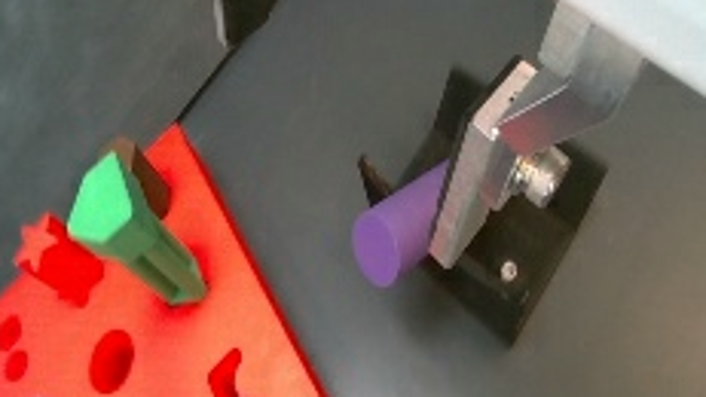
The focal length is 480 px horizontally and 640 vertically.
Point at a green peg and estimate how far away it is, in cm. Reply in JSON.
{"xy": [111, 218], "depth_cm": 25.8}
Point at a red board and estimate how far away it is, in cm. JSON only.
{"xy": [4, 374], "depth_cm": 36.9}
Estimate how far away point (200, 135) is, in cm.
46.2
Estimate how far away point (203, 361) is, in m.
0.327
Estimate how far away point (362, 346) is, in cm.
35.1
